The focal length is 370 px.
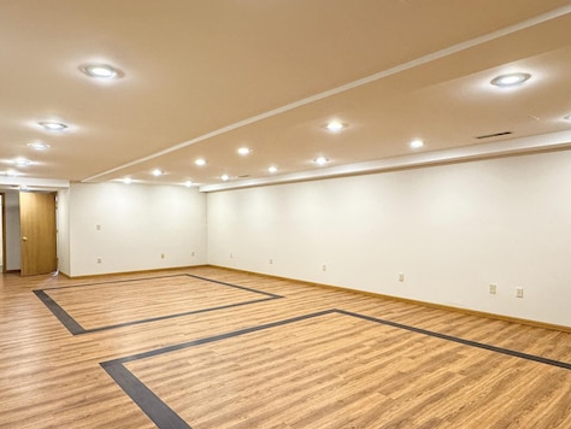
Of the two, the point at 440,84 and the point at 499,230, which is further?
the point at 499,230

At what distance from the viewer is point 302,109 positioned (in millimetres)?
3195

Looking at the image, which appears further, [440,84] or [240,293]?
[240,293]

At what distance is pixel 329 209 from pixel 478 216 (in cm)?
300

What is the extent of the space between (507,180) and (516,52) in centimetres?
356

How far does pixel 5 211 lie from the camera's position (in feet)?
33.2

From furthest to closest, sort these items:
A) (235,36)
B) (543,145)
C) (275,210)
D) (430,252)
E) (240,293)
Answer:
(275,210)
(240,293)
(430,252)
(543,145)
(235,36)

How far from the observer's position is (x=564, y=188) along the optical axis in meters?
4.63

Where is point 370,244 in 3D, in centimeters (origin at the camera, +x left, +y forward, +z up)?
(-159, 687, -56)

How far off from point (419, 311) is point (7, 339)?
5485mm

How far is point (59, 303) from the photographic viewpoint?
6.29m

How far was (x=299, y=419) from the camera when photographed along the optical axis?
2549 millimetres

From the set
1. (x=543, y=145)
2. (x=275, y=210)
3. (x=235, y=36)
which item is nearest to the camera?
(x=235, y=36)

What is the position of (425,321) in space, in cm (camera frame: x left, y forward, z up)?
(-197, 508, -150)

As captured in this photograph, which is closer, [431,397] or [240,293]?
[431,397]

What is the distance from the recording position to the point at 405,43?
2112 millimetres

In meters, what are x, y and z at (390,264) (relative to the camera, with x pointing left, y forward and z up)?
(-1.88, 6.51, -0.90)

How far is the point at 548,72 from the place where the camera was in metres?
2.57

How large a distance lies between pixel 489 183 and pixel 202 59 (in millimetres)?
4585

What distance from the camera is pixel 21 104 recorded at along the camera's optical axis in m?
3.24

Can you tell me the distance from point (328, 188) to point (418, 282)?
270cm

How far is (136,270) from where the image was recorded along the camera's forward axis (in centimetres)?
972

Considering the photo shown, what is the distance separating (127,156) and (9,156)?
175cm
